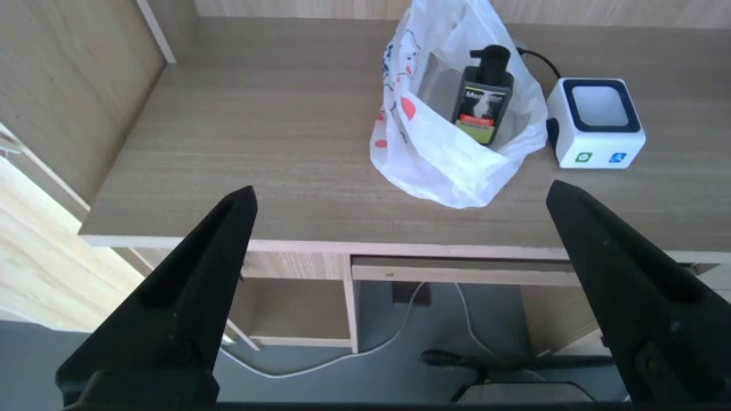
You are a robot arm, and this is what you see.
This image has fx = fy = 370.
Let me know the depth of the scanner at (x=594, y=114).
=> 18.7 in
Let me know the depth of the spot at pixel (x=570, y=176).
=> 19.5 in
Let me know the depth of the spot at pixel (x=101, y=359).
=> 2.7 in
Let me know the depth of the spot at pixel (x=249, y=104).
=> 21.9 in
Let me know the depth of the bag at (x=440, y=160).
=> 16.4 in
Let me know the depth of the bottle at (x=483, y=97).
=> 17.9 in
